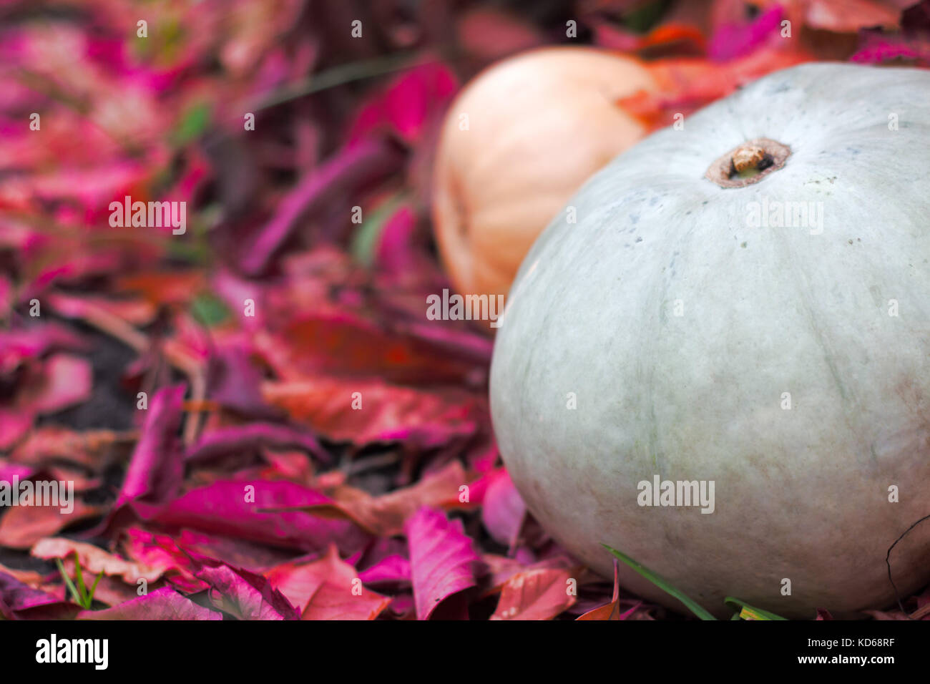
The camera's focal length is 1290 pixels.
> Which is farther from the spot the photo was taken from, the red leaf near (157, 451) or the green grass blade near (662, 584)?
red leaf
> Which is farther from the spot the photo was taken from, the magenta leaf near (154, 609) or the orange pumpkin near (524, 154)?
orange pumpkin
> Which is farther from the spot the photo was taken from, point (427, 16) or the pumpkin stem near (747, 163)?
point (427, 16)
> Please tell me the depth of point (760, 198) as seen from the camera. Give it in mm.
550
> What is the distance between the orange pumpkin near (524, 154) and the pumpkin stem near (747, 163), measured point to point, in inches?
9.1
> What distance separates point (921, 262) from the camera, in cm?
51.9
